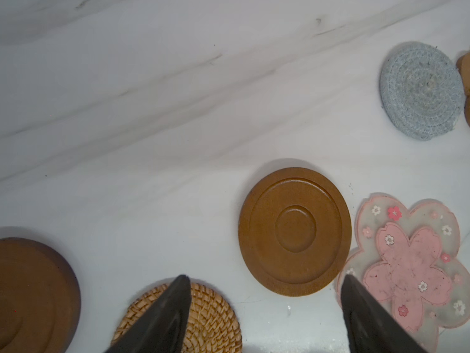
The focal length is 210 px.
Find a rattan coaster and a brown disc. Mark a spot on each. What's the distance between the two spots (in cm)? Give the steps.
Rattan coaster: at (213, 336), depth ≈ 18.3 cm
Brown disc: at (295, 222), depth ≈ 20.3 cm
Gap in the image plane ≈ 11.4 cm
Depth gap = 20.3 - 18.3 = 2.0 cm
Distance = √(gap in the image plane² + depth gap²) = √(11.4² + 2.0²) = 11.6 cm
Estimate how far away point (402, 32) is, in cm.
25.4
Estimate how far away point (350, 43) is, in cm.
24.2
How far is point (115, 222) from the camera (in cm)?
18.6
